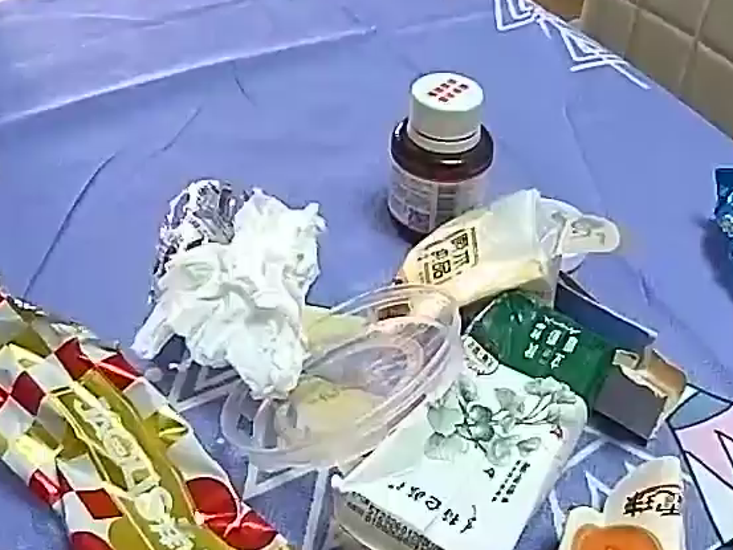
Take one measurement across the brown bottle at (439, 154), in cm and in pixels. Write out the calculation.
Real size ≈ 4.5 cm
Edges: (388, 151), (494, 158)
Apparent size = √((494 − 388)² + (158 − 151)²) = 106 px
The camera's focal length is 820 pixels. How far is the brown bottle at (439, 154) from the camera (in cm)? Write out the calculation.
Distance = focal length × real size ÷ apparent size = 820 × 4.5 ÷ 106 = 34.8 cm
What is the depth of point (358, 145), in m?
0.420
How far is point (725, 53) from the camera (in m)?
0.622
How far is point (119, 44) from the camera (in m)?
0.493
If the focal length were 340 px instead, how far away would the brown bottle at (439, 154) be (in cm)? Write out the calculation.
Distance = focal length × real size ÷ apparent size = 340 × 4.5 ÷ 106 = 14.4 cm
